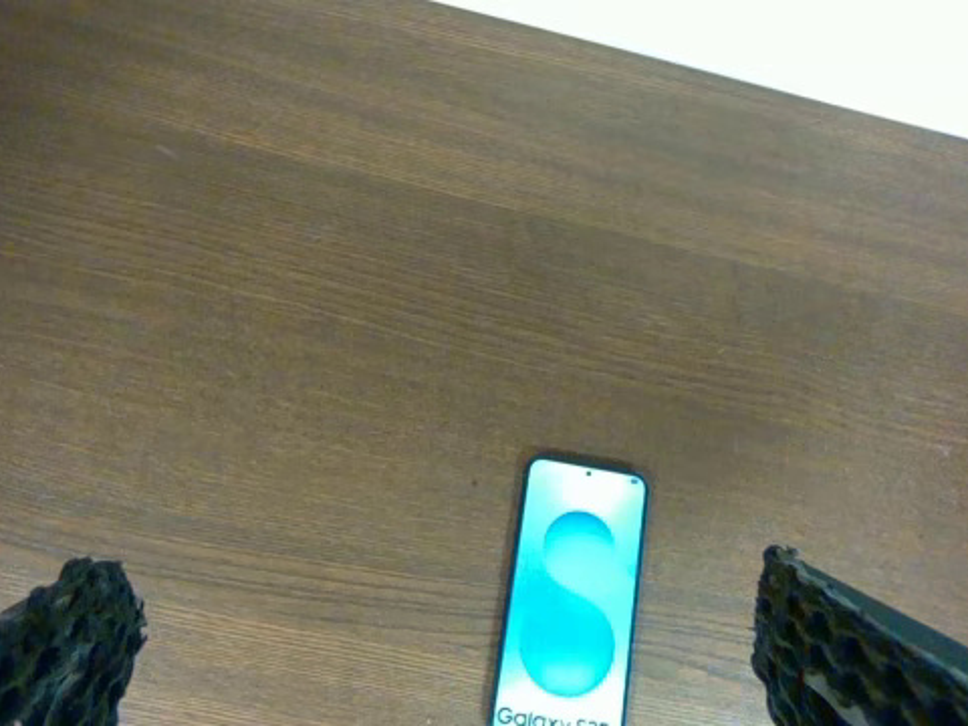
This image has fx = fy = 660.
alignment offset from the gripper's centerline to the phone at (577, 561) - 7.5 centimeters right, 20.0 centimeters down
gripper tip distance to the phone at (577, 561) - 30.8 centimeters
